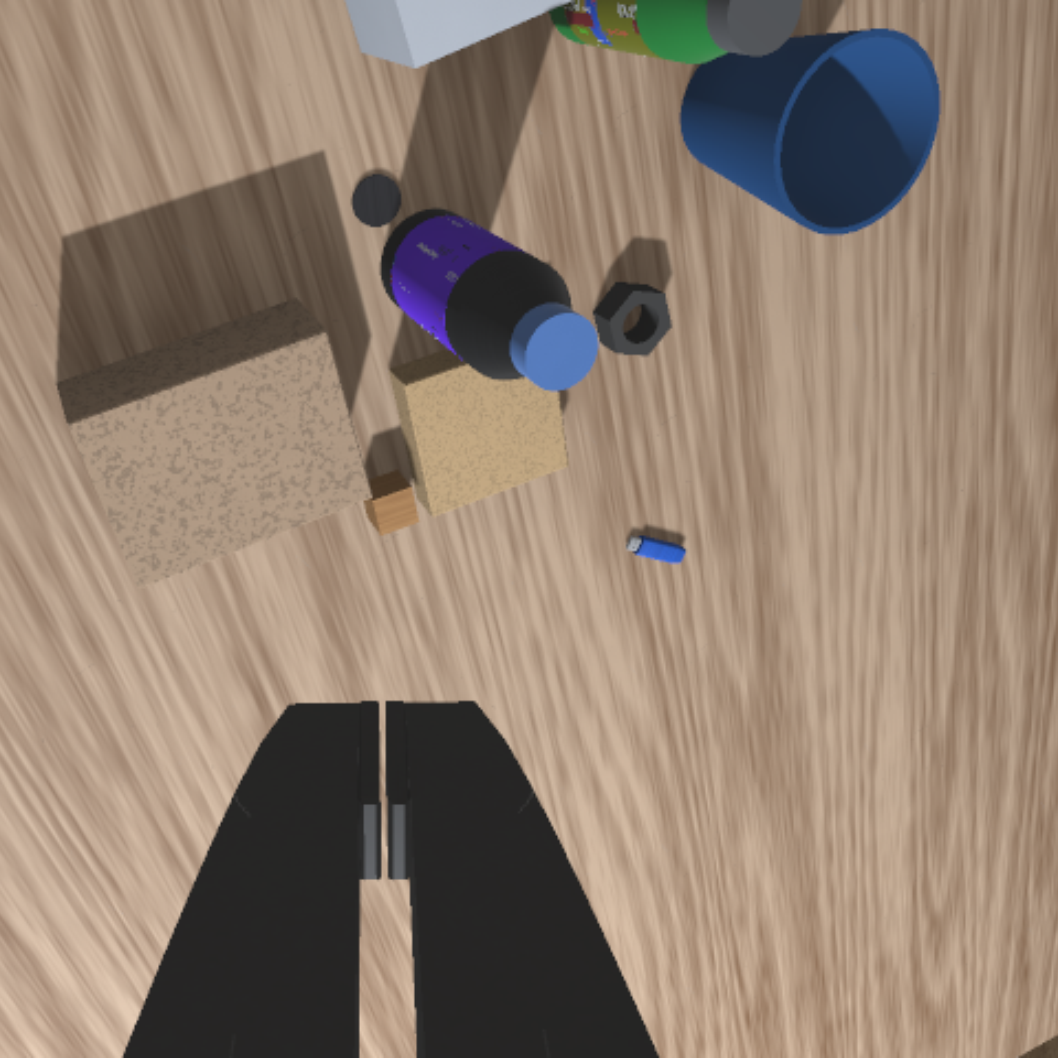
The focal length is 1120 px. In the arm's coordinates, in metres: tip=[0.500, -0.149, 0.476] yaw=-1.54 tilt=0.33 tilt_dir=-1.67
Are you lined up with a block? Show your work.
Block: pixel (391, 503)
Spot straight below the gripper: (53, 143)
Gap right in the picture ≈ 0.135 m
Gap up in the picture ≈ -0.174 m
Picture right, in the arm's axes = (cos(yaw), sin(yaw)) = (cos(-1.54), sin(-1.54)) = (0.031, -1.000)
Picture up, in the arm's axes = (-sin(yaw), cos(yaw)) = (1.000, 0.031)
Move = gap right × picture right + gap up × picture up = 0.135 × (0.031, -1.000) + (-0.174) × (1.000, 0.031) = (-0.170, -0.140) m
New position = tip + move = (0.500, -0.149) + (-0.170, -0.140) = (0.330, -0.289) m
Length of the move = √((-0.170)² + (-0.140)²) = 0.220 m
Lined up (within 0.02 m)? 0.220 ≥ 0.02, so no
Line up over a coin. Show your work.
Coin: pixel (375, 199)
Spot straight below the gripper: (53, 143)
Gap right in the picture ≈ 0.134 m
Gap up in the picture ≈ -0.032 m
Picture right, in the arm's axes = (cos(yaw), sin(yaw)) = (cos(-1.54), sin(-1.54)) = (0.031, -1.000)
Picture up, in the arm's axes = (-sin(yaw), cos(yaw)) = (1.000, 0.031)
Move = gap right × picture right + gap up × picture up = 0.134 × (0.031, -1.000) + (-0.032) × (1.000, 0.031) = (-0.028, -0.135) m
New position = tip + move = (0.500, -0.149) + (-0.028, -0.135) = (0.472, -0.284) m
Length of the move = √((-0.028)² + (-0.135)²) = 0.138 m
Already lined up (within 0.02 m)? 0.138 ≥ 0.02, so no
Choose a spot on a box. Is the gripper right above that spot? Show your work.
Box: pixel (217, 439)
Spot straight below the gripper: (53, 143)
Gap right in the picture ≈ 0.046 m
Gap up in the picture ≈ -0.115 m
Picture right, in the arm's axes = (cos(yaw), sin(yaw)) = (cos(-1.54), sin(-1.54)) = (0.031, -1.000)
Picture up, in the arm's axes = (-sin(yaw), cos(yaw)) = (1.000, 0.031)
Move = gap right × picture right + gap up × picture up = 0.046 × (0.031, -1.000) + (-0.115) × (1.000, 0.031) = (-0.114, -0.050) m
New position = tip + move = (0.500, -0.149) + (-0.114, -0.050) = (0.386, -0.199) m
Length of the move = √((-0.114)² + (-0.050)²) = 0.124 m
Lined up (within 0.02 m)? 0.124 ≥ 0.02, so no
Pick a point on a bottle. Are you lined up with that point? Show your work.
Bottle: pixel (488, 300)
Spot straight below the gripper: (53, 143)
Gap right in the picture ≈ 0.146 m
Gap up in the picture ≈ -0.051 m
Picture right, in the arm's axes = (cos(yaw), sin(yaw)) = (cos(-1.54), sin(-1.54)) = (0.031, -1.000)
Picture up, in the arm's axes = (-sin(yaw), cos(yaw)) = (1.000, 0.031)
Move = gap right × picture right + gap up × picture up = 0.146 × (0.031, -1.000) + (-0.051) × (1.000, 0.031) = (-0.046, -0.148) m
New position = tip + move = (0.500, -0.149) + (-0.046, -0.148) = (0.454, -0.297) m
Length of the move = √((-0.046)² + (-0.148)²) = 0.155 m
Lined up (within 0.02 m)? 0.155 ≥ 0.02, so no
